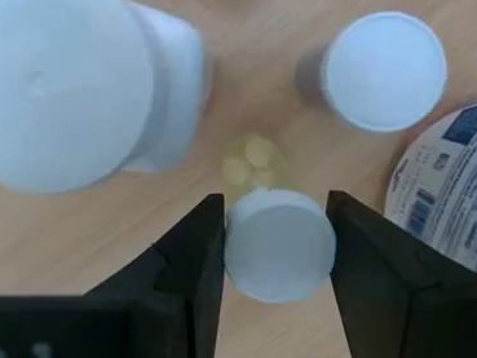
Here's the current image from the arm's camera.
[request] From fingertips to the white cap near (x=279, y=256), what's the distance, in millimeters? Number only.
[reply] 18
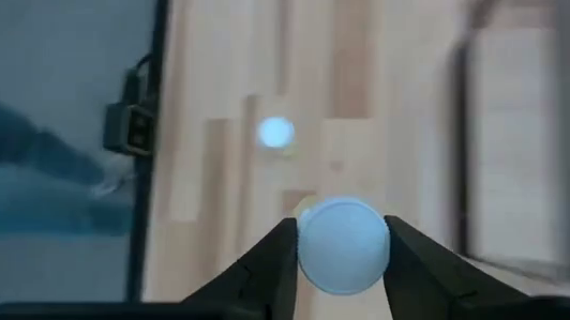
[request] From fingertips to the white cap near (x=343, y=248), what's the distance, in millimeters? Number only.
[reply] 15
